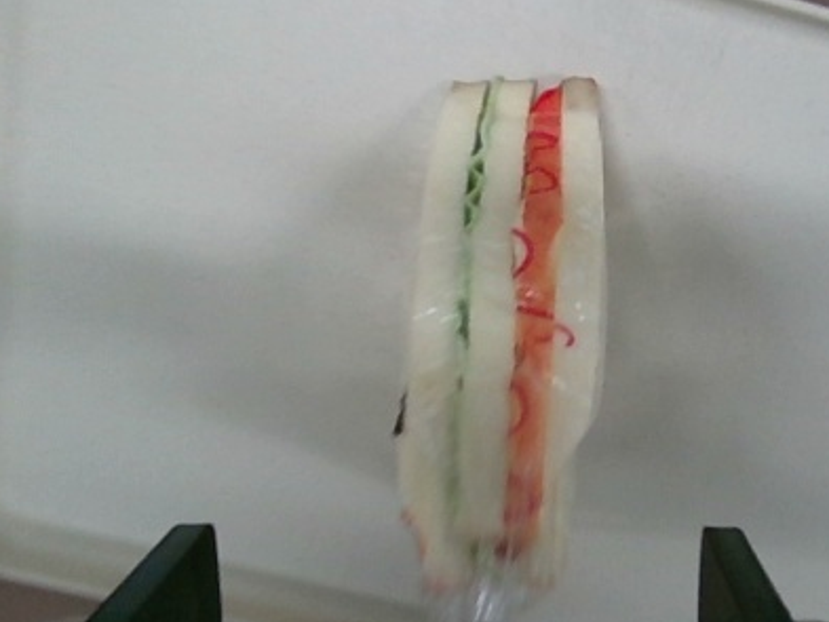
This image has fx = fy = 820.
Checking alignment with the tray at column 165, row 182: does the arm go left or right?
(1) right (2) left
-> 2
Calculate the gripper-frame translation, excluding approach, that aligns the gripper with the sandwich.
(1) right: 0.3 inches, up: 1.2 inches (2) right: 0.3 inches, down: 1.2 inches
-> 1
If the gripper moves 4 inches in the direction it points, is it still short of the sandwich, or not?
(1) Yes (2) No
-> 2
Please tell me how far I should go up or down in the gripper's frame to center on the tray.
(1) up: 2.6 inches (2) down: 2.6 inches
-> 1
